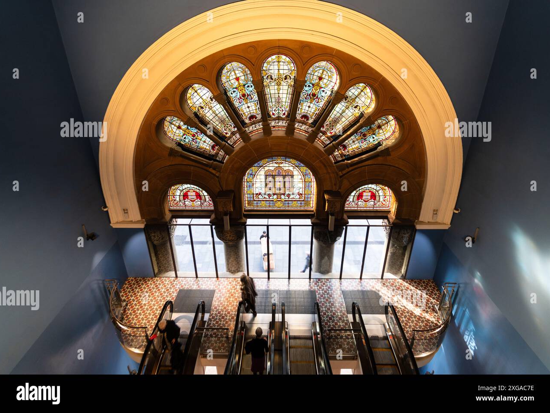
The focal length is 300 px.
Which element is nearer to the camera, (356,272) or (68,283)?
(68,283)

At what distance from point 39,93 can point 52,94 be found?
45 centimetres

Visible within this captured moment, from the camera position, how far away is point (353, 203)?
1064cm

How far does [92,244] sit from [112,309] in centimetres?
225

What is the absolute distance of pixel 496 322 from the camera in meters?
7.85

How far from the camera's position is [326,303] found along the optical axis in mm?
10882

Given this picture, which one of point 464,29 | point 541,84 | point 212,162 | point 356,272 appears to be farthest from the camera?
point 356,272

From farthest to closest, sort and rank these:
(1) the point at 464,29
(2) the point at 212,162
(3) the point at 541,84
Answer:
(2) the point at 212,162 > (1) the point at 464,29 > (3) the point at 541,84

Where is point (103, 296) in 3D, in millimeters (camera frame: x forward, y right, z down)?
(9878, -5623, 2938)

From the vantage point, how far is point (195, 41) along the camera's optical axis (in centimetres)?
802

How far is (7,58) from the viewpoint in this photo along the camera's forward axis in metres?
6.28

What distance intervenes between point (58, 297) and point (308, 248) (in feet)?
27.2

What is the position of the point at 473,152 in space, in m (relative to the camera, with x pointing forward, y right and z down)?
(8.87, 5.84, -1.60)

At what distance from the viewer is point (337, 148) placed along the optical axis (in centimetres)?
962

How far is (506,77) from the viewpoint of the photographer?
7399mm

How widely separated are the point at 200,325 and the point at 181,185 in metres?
4.73

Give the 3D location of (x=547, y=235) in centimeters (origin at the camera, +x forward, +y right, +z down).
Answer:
(626, 568, 60)

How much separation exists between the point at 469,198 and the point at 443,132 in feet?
7.04

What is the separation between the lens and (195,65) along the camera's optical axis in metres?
8.34

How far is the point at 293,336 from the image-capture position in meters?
9.49

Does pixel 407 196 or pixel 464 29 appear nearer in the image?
pixel 464 29

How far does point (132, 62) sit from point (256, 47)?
3367 millimetres

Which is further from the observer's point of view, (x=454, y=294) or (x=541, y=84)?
(x=454, y=294)
